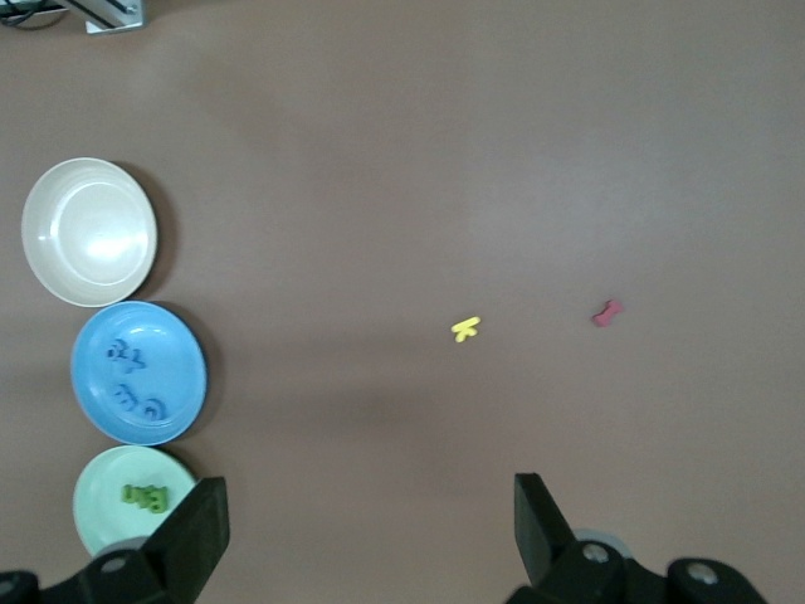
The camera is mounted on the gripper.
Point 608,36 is 0.0 cm above the table.
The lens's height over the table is 60.1 cm.
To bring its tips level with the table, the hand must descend 44.7 cm.
